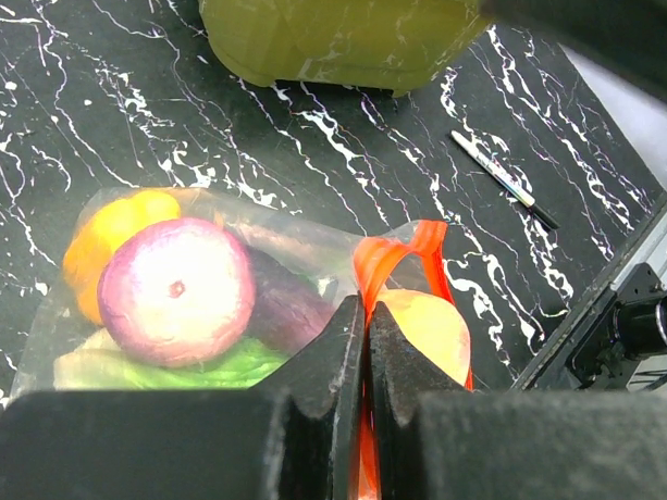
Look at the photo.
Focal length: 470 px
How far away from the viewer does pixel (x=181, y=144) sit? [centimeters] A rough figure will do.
Around 39 centimeters.
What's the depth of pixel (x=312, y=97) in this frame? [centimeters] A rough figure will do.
Pixel (x=312, y=97) sits about 45 centimeters away.
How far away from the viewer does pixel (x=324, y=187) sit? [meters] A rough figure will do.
It's 0.43 meters away.
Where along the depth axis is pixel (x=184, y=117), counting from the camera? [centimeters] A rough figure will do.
I'd say 40 centimeters.
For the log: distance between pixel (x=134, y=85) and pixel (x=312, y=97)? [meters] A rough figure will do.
I get 0.15 meters.
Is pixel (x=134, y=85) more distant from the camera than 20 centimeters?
yep
